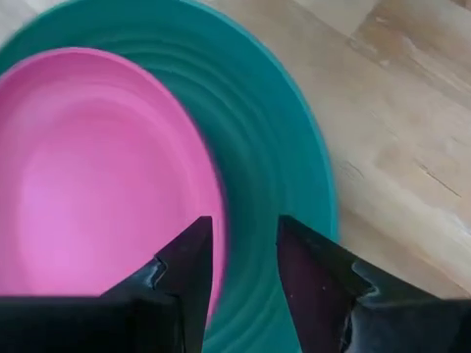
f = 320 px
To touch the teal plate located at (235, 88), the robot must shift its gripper 0.2 centimeters left, 4.1 centimeters up and 8.0 centimeters forward.
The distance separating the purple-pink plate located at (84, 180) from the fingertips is 12.1 centimeters.
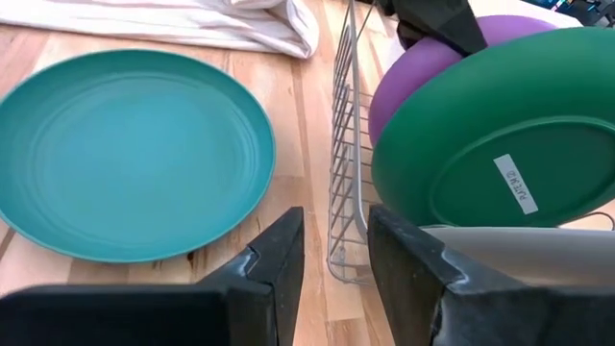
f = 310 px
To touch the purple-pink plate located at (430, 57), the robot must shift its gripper 9.0 centimeters right, 5.8 centimeters up and 17.6 centimeters forward.
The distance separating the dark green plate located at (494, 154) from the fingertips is 17.8 centimeters.
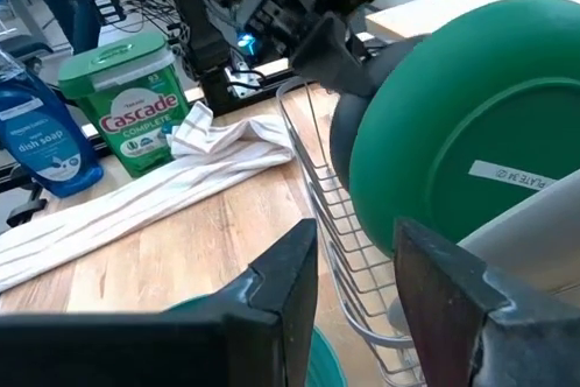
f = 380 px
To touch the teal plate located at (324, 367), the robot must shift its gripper 0.7 centimeters left, 20.6 centimeters down and 14.9 centimeters forward.
